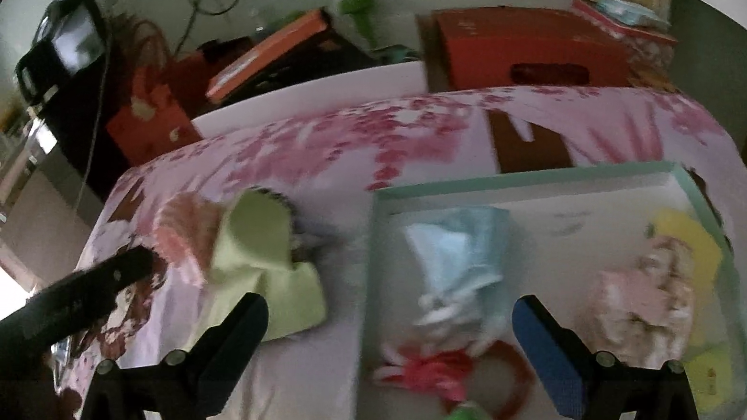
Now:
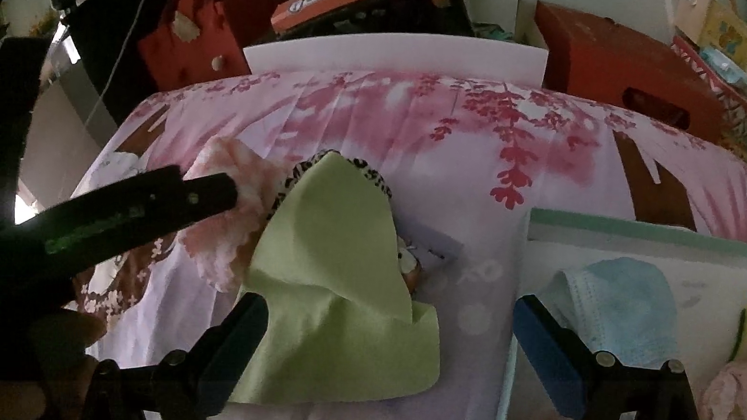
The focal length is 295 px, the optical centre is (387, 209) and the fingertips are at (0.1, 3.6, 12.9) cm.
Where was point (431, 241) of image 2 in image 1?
[319, 229]
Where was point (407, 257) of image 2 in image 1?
[297, 240]
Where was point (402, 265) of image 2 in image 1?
[292, 245]
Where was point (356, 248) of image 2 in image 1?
[262, 240]
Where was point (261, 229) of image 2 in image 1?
[216, 246]
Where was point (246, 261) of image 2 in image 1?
[208, 266]
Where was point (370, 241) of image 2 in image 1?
[274, 236]
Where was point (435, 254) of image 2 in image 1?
[318, 236]
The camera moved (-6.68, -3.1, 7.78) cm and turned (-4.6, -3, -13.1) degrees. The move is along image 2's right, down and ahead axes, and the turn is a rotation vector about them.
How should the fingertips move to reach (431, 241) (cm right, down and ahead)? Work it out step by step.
Match in image 1: (319, 229)
Lens distortion: small
With the camera's turn undone = (319, 229) rotated by (4.6, 3, 13.1) degrees = (335, 191)
Parallax in x = 335 - 431 = -96 px
Pixels from centre = 335 - 387 = -52 px
Depth = (focal length * move right - pixels from centre * move ahead) / parallax = (295 * (-6.68) - (-52) * 7.78) / (-96) = (-1970.6 - (-404.56)) / (-96) = -1566.04 / (-96) = 16.3 cm
Right of the camera = (x - centre x) * depth / focal length = (431 - 387) * 16.3 / 295 = 2.4 cm
Down from the camera = (y - centre y) * depth / focal length = (241 - 209) * 16.3 / 295 = 1.8 cm
Offset = (right, down, depth) - fingertips = (2.4, 1.8, 16.3) - (0.1, 3.6, 12.9) = (2.3, -1.8, 3.4) cm
Would the fingertips close on that exact spot? no
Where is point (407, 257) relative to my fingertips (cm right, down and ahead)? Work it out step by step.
Match in image 1: (297, 240)
Lens distortion: small
With the camera's turn undone = (297, 240) rotated by (4.6, 3, 13.1) degrees = (312, 197)
Parallax in x = 312 - 407 = -95 px
Pixels from centre = 312 - 387 = -75 px
Depth = (focal length * move right - pixels from centre * move ahead) / parallax = (295 * (-6.68) - (-75) * 7.78) / (-95) = (-1970.6 - (-583.5)) / (-95) = -1387.1 / (-95) = 14.6 cm
Right of the camera = (x - centre x) * depth / focal length = (407 - 387) * 14.6 / 295 = 1.0 cm
Down from the camera = (y - centre y) * depth / focal length = (257 - 209) * 14.6 / 295 = 2.4 cm
Offset = (right, down, depth) - fingertips = (1.0, 2.4, 14.6) - (0.1, 3.6, 12.9) = (0.9, -1.2, 1.7) cm
Would the fingertips close on that exact spot? no
